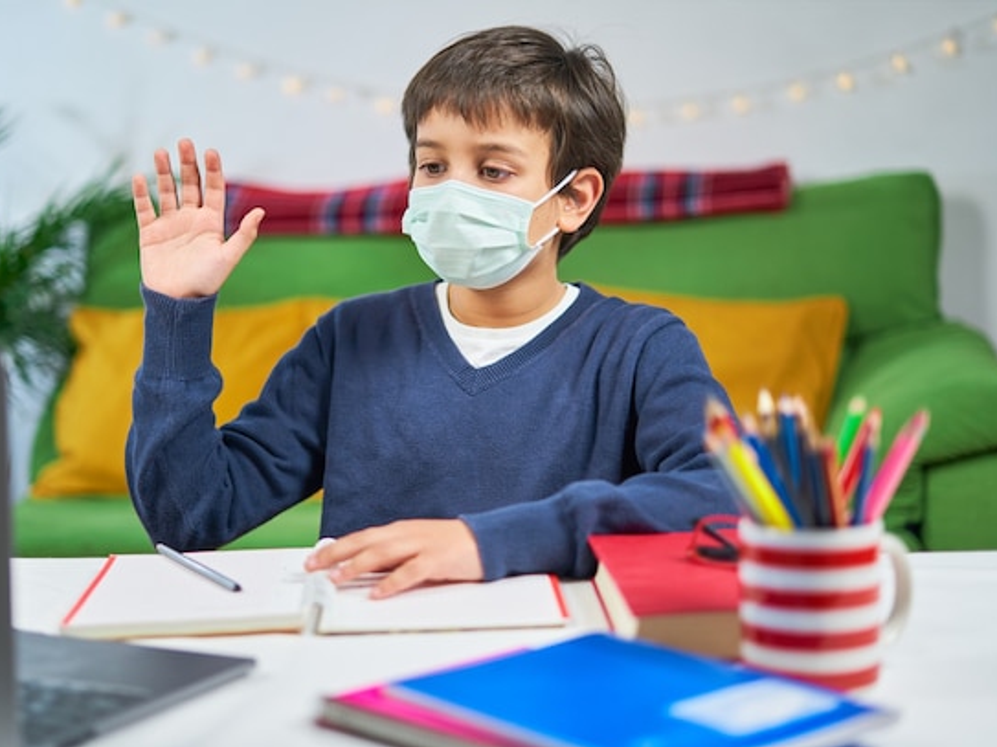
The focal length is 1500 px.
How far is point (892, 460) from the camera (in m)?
0.76
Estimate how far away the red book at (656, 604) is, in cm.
85.3
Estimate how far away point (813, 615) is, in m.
0.74
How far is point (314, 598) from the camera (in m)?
0.94
